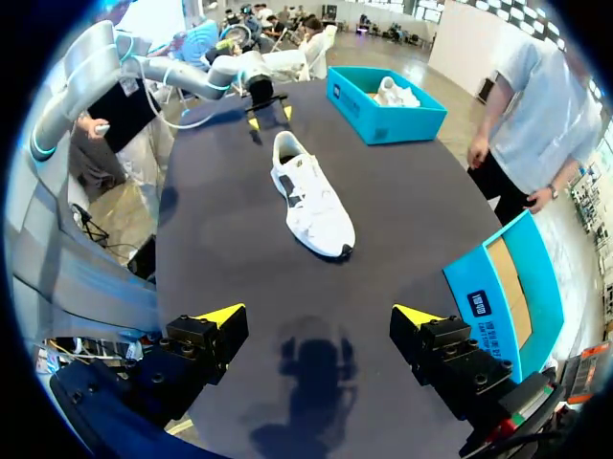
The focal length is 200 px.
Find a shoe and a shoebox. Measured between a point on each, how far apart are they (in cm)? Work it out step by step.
Shoe: at (318, 219), depth: about 35.9 cm
Shoebox: at (351, 85), depth: about 48.9 cm
Offset in the image plane: about 44.5 cm
Depth offset = 48.9 - 35.9 = 13.0 cm
Straight-line distance = sqrt(offset in the image plane^2 + depth offset^2) = sqrt(44.5^2 + 13.0^2) = 46.4 cm
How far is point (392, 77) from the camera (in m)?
0.633
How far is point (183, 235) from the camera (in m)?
0.409
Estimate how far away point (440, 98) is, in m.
2.437
